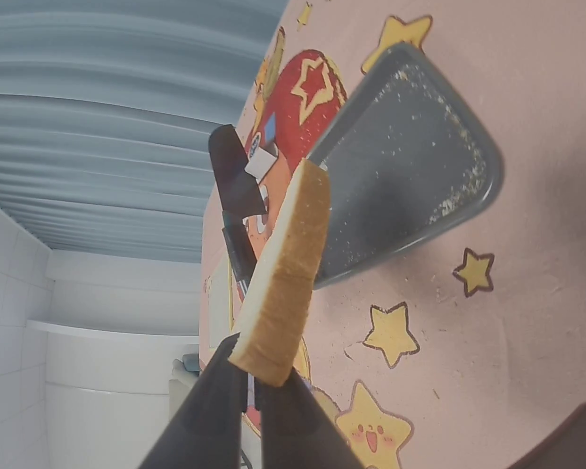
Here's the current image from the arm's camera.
Input: What depth does the camera see the tray near x=413, y=163 at?
(A) 121 mm
(B) 65 mm
Output: A
Input: camera to the surface at x=127, y=85 distance pls
(A) 410 mm
(B) 766 mm
Output: B
Input: I'd like the distance from the camera to the bread near x=284, y=273.
(A) 247 mm
(B) 32 mm
(C) 125 mm
(D) 63 mm
Output: D
Input: What's the camera depth reading for the surface at x=317, y=188?
(A) 46 mm
(B) 82 mm
(C) 147 mm
(D) 26 mm
Output: B
